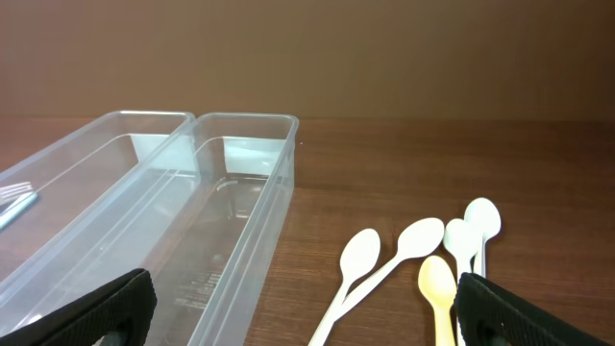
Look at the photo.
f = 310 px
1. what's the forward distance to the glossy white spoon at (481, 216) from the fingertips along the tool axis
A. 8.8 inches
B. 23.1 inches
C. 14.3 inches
A
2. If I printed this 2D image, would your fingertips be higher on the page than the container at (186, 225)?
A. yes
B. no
B
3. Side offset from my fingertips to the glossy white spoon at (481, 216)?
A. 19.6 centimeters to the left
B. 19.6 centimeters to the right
B
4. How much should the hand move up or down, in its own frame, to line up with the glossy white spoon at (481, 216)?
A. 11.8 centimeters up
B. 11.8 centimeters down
B
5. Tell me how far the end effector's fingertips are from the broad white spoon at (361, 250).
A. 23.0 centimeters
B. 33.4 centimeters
A
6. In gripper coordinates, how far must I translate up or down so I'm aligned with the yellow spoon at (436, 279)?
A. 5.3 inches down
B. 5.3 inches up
A
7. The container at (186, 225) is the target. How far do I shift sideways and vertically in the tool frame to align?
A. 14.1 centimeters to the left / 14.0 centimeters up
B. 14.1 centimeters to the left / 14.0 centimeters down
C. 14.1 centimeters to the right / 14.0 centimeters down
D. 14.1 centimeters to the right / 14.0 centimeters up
B
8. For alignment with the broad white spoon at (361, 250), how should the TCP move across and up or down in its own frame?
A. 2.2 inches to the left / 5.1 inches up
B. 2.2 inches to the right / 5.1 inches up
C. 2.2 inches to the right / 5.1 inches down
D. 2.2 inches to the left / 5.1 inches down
C
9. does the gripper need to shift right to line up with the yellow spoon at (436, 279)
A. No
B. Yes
B
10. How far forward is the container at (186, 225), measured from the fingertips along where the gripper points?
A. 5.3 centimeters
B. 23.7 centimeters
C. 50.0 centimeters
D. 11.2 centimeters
B
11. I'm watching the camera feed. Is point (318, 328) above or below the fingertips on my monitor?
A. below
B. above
A
